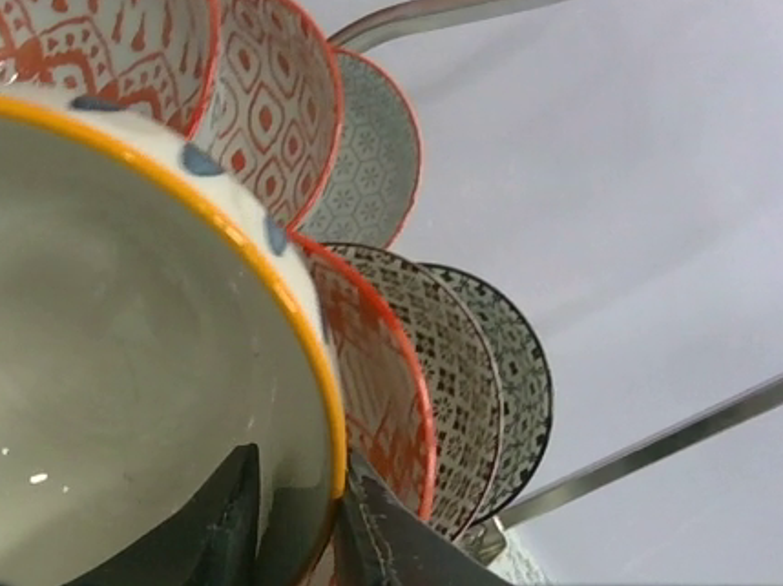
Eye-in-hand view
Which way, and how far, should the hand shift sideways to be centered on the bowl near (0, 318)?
62 mm left
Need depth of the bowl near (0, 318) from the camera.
roughly 152 mm
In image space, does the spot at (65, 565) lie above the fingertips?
no
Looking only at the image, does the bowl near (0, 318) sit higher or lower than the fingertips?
higher
